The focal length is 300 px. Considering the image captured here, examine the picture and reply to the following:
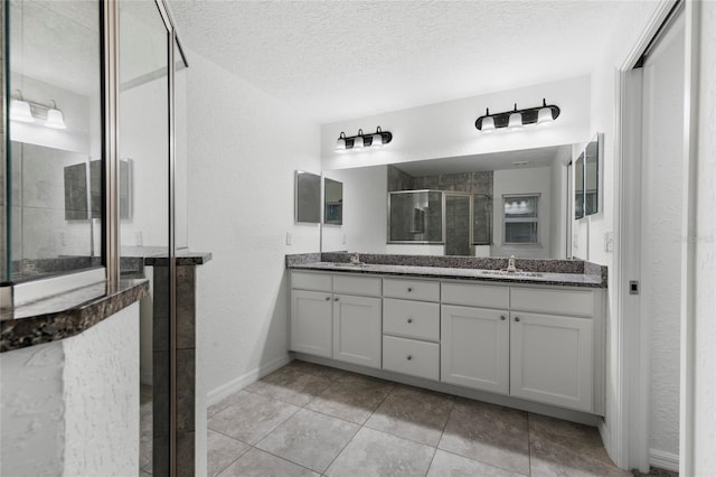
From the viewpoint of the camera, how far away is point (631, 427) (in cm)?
150

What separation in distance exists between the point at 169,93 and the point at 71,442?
1.35m

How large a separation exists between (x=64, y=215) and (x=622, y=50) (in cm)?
233

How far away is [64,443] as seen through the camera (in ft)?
1.49

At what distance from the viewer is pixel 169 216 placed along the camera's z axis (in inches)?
51.3

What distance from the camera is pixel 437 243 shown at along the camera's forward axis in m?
2.76

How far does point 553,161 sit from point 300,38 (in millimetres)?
2082

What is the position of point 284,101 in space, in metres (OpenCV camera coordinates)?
(-0.66, -1.24, 2.74)

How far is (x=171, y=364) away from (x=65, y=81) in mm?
1011

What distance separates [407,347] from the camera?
2.30 meters

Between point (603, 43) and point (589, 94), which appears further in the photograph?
point (589, 94)

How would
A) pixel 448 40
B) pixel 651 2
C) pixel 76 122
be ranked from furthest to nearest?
1. pixel 448 40
2. pixel 651 2
3. pixel 76 122

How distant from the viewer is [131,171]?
874mm

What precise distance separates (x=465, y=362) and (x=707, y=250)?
1.57 metres

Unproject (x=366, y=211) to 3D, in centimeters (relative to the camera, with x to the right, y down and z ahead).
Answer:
(8, -28, 307)

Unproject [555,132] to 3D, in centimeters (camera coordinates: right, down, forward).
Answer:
(154, -82, 236)

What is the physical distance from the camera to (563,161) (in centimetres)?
237

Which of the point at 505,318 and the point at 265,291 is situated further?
the point at 265,291

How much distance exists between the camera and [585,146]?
2.13 m

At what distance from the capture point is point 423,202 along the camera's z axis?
284 cm

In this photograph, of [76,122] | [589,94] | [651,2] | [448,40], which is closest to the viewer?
[76,122]

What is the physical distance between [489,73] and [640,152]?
116cm

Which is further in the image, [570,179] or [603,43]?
[570,179]
